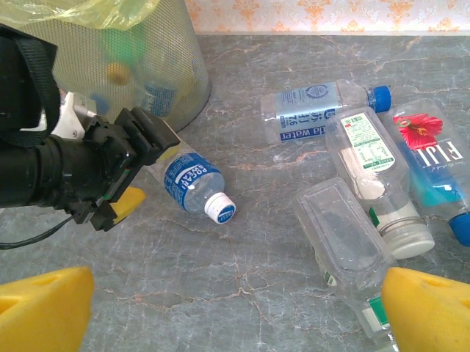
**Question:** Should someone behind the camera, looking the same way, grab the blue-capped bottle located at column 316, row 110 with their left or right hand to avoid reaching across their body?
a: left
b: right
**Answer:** b

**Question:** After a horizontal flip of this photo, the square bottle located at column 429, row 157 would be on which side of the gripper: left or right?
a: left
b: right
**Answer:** a

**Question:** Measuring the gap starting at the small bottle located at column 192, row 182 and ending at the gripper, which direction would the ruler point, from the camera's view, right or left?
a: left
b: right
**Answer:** b

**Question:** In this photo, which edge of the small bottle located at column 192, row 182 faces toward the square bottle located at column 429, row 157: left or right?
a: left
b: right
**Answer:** b

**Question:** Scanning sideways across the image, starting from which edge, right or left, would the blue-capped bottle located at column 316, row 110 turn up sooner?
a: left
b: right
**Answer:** b

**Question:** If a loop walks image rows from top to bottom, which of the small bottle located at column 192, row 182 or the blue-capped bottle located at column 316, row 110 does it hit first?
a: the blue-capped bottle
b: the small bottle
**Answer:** a

